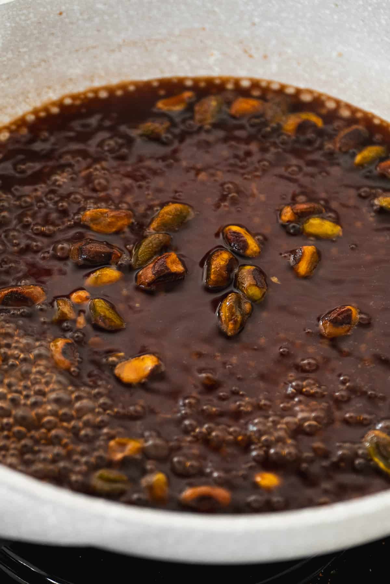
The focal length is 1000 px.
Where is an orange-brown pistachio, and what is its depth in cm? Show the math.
Pixel: (107, 219)
Edge pixels: (81, 220), (132, 219)
Span in pixels = sqrt((132 - 81)^2 + (220 - 219)^2) = 51 px
Actual span: about 1.7 cm
Depth = focal length * actual span / span in pixels = 1000 * 1.7 / 51 = 33.3 cm
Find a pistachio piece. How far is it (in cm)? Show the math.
Pixel: (94, 253)
Edge pixels: (70, 252), (122, 254)
Span in pixels = sqrt((122 - 70)^2 + (254 - 252)^2) = 52 px
Actual span: about 1.7 cm
Depth = focal length * actual span / span in pixels = 1000 * 1.7 / 52 = 32.7 cm
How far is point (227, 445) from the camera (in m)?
0.290
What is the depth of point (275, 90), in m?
0.387
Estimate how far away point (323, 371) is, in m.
0.306
